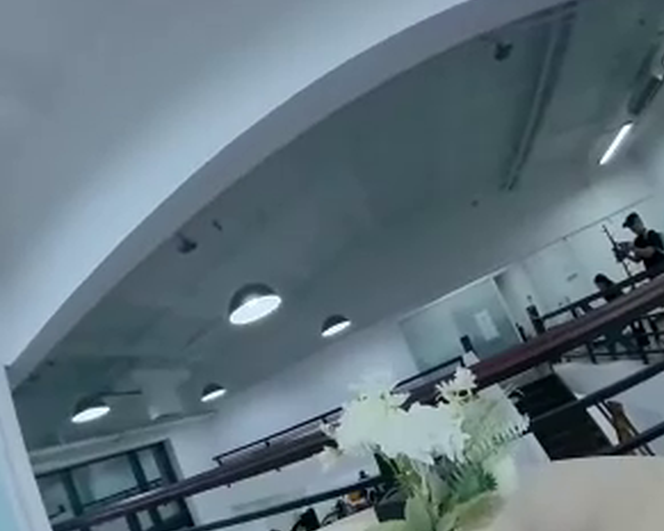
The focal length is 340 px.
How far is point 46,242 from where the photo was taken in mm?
1646

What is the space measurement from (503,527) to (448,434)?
1.220 feet

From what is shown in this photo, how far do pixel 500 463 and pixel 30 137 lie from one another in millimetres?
2753

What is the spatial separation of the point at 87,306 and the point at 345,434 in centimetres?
188.0

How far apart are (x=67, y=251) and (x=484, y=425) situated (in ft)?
6.659

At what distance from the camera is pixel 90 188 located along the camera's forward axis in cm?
162.4

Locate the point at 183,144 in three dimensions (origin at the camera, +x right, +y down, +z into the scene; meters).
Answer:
(-0.620, -0.566, 1.482)

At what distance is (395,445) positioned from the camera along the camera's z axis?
0.285 meters

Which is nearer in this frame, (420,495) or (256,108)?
(420,495)

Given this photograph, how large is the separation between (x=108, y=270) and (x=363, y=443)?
5.512 ft

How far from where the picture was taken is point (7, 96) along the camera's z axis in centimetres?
152.2

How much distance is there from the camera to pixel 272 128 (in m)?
1.440

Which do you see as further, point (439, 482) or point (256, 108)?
point (256, 108)

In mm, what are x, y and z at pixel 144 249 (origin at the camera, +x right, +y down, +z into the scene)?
(-902, -122, 1580)

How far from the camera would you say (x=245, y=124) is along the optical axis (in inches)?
55.05

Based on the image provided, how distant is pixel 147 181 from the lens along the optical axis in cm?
150.1

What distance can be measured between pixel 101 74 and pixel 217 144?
1.118 metres

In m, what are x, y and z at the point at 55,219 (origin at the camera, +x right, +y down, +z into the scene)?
(-1.541, -0.376, 1.661)

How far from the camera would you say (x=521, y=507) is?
0.502m

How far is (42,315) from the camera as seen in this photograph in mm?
1532
